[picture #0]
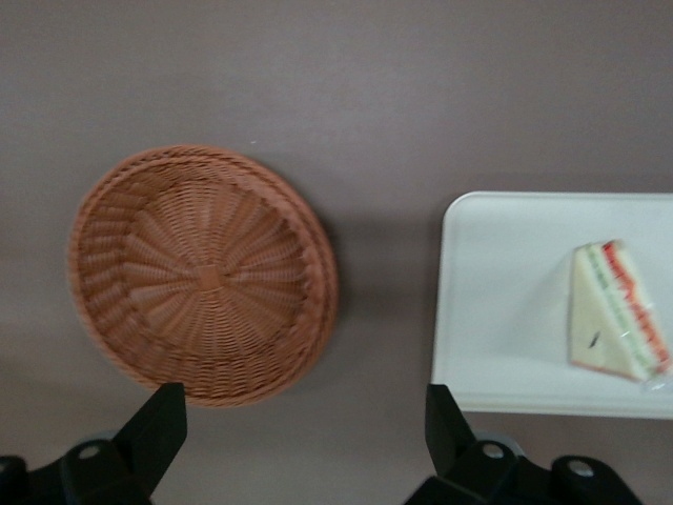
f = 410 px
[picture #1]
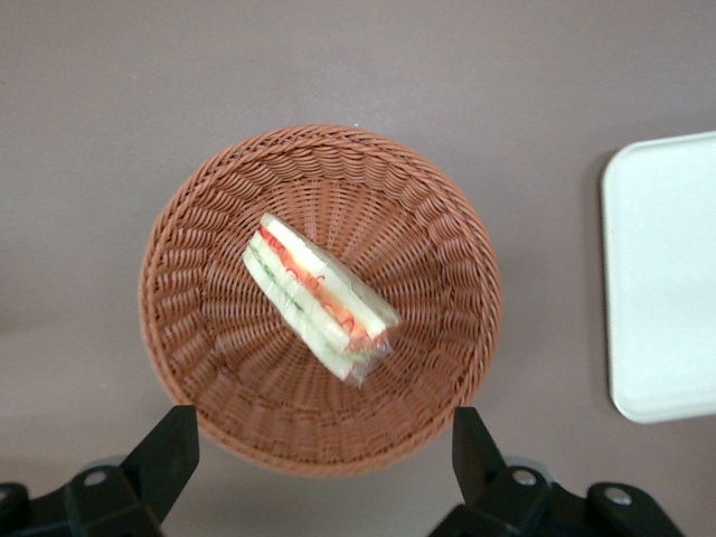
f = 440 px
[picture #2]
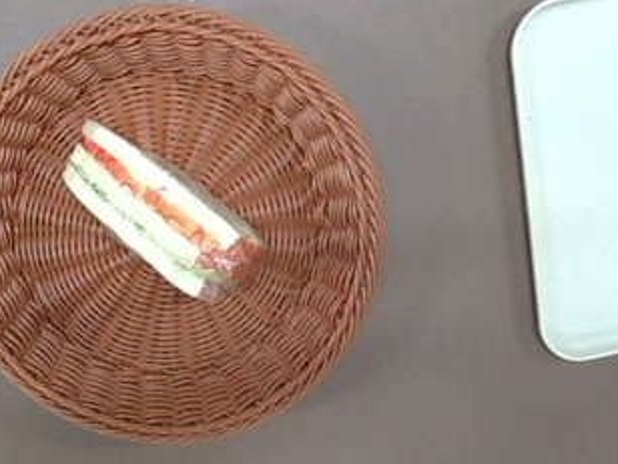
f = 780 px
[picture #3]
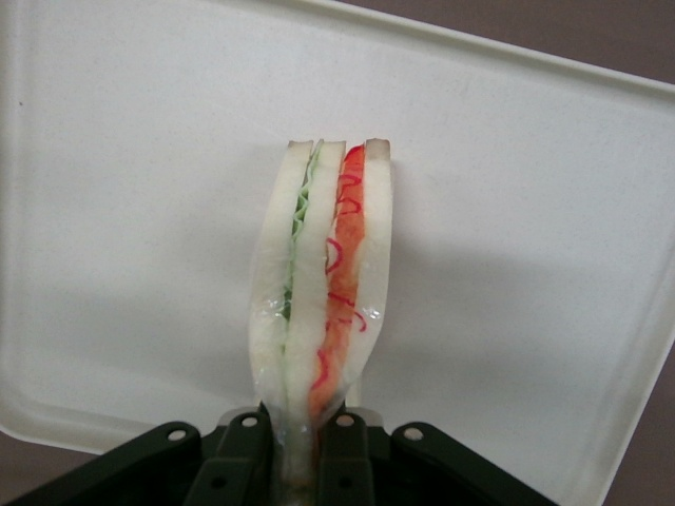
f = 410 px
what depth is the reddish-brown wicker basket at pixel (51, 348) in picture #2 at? around 54.5 cm
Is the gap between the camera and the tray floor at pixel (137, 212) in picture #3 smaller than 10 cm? no
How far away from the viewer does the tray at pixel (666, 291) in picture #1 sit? around 40.9 cm
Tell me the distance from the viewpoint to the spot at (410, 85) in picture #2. around 57.9 cm
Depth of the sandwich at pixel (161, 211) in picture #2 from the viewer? around 46.8 cm
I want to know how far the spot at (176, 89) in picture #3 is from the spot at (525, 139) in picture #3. around 18.1 cm
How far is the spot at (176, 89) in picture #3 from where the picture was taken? around 20.6 cm
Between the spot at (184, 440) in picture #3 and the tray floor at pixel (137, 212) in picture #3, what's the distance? around 15.1 cm
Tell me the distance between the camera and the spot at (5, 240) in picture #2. around 53.4 cm
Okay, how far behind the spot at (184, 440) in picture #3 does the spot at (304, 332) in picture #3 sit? around 2.2 cm
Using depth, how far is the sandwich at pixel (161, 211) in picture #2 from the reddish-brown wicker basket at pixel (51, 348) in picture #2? around 15.7 cm
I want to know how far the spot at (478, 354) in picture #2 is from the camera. around 61.7 cm
